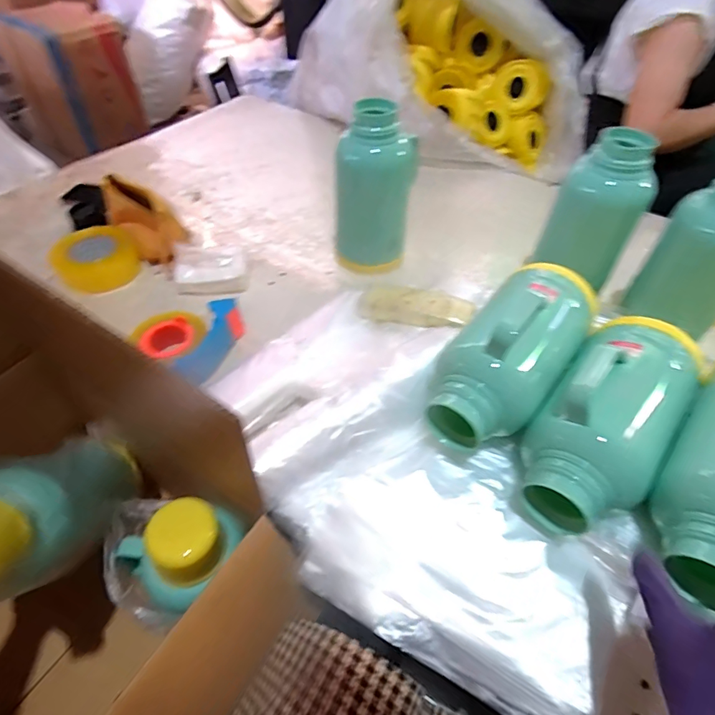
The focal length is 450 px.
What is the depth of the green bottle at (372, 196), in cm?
76.9
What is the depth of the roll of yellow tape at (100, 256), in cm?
84.7
